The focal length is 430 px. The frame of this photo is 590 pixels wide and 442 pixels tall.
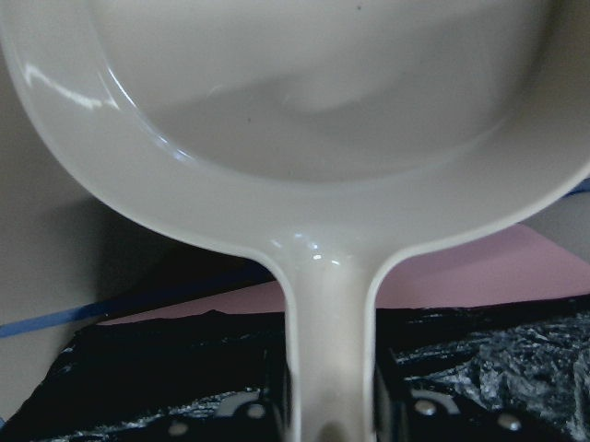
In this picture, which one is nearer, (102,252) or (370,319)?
(370,319)

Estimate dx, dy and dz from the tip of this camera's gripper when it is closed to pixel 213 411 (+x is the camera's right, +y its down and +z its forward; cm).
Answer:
(-4.7, 2.2, 2.1)

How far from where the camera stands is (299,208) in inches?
7.01

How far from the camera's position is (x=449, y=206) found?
0.521 feet

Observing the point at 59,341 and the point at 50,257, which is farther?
the point at 59,341

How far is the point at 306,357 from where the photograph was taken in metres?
0.14

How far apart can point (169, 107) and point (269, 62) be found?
1.92 inches

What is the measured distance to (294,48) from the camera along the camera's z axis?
0.18m

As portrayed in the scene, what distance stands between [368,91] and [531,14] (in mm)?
73

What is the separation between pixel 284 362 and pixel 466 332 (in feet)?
0.28

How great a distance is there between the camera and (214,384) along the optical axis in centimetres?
19.4

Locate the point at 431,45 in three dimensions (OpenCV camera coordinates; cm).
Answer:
(5.6, -7.4, 18.2)

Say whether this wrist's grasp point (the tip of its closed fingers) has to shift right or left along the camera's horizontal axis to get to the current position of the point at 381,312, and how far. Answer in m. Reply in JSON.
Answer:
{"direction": "right", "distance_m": 0.028}

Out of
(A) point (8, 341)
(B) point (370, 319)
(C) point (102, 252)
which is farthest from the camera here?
(A) point (8, 341)

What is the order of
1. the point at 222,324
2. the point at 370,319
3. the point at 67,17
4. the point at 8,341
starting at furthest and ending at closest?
1. the point at 8,341
2. the point at 222,324
3. the point at 67,17
4. the point at 370,319

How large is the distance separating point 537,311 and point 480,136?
0.261ft

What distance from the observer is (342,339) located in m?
0.14

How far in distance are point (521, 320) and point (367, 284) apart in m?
0.09

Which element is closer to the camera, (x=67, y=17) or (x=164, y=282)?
(x=67, y=17)

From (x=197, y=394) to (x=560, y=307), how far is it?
16.3cm

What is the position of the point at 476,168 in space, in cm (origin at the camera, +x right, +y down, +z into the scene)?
(7.2, -2.0, 17.5)

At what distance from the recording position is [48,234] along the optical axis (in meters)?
0.27

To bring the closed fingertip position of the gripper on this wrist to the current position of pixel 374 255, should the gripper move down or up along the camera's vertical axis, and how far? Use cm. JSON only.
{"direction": "up", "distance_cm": 4.8}

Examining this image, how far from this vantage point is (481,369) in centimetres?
18.3

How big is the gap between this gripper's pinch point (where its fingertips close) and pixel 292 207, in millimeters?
68

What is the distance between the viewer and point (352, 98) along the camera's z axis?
18.8 cm

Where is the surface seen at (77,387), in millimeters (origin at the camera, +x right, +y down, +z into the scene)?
(-112, 85, 214)
